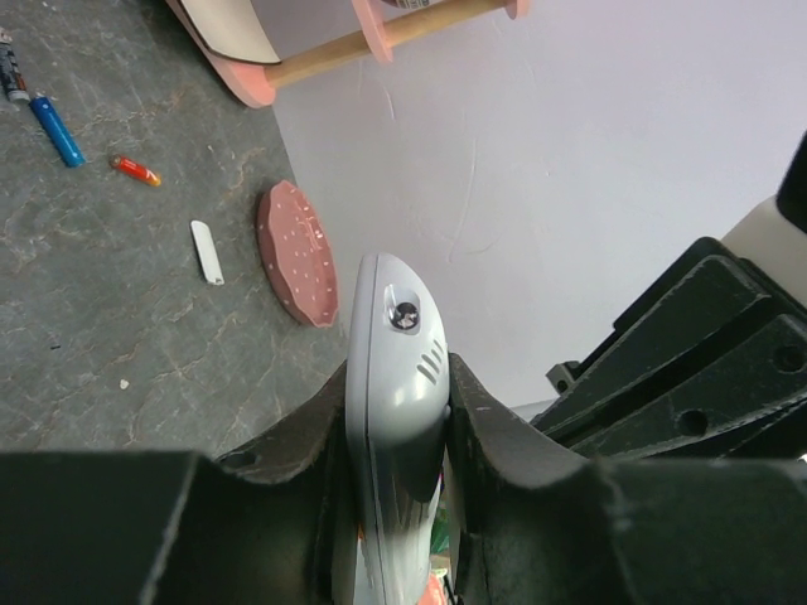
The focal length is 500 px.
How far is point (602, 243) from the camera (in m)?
0.766
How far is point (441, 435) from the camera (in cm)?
11.3
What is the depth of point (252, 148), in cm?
61.8
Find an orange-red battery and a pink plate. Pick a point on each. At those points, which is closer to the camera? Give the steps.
Orange-red battery: at (119, 163), depth ≈ 36.3 cm
Pink plate: at (293, 242), depth ≈ 64.4 cm
Depths: 36.3 < 64.4
Closer: orange-red battery
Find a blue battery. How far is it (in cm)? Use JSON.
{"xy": [43, 107], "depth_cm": 30.5}
